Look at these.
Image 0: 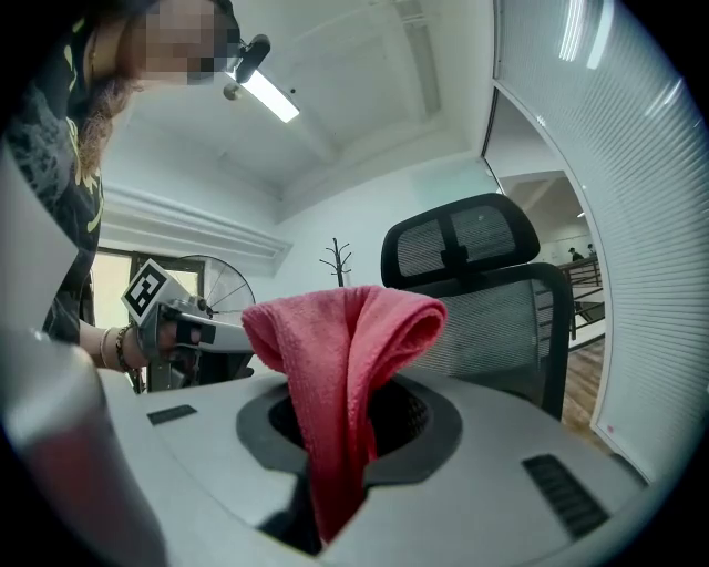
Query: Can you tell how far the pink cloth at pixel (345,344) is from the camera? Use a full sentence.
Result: From the lens, the pink cloth at pixel (345,344) is about 8 cm away.
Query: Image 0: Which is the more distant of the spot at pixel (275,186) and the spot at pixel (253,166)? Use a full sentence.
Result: Between the spot at pixel (275,186) and the spot at pixel (253,166), the greater distance from the camera belongs to the spot at pixel (275,186).
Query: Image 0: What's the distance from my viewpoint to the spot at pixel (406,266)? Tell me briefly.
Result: The depth of the spot at pixel (406,266) is 40 cm.
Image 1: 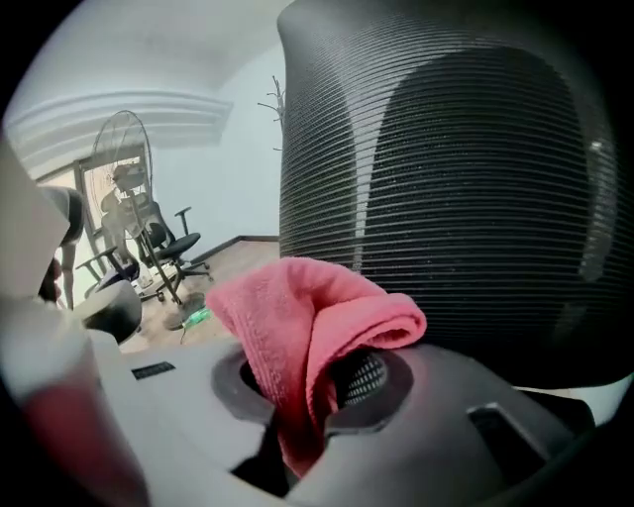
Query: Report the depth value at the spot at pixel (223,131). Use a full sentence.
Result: The estimated depth of the spot at pixel (223,131) from the camera is 158 cm.
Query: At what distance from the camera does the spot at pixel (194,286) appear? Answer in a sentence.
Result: The distance between the camera and the spot at pixel (194,286) comes out to 123 cm.
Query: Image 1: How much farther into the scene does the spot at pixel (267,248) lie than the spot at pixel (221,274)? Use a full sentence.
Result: The depth of the spot at pixel (267,248) exceeds that of the spot at pixel (221,274) by 44 cm.
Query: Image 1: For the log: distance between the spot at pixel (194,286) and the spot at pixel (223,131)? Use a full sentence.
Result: Between the spot at pixel (194,286) and the spot at pixel (223,131), the distance is 210 cm.
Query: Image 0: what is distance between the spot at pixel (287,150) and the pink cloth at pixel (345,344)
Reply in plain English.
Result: Straight-line distance, the spot at pixel (287,150) to the pink cloth at pixel (345,344): 295 cm.
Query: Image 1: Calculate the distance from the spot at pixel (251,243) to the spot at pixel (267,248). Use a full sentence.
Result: The spot at pixel (251,243) and the spot at pixel (267,248) are 42 cm apart.
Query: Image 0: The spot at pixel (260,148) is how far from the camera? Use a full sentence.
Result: The spot at pixel (260,148) lies at roughly 186 cm from the camera.
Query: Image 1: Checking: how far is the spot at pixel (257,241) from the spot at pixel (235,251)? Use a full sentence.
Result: A string stretched from the spot at pixel (257,241) to the spot at pixel (235,251) would measure 35 cm.
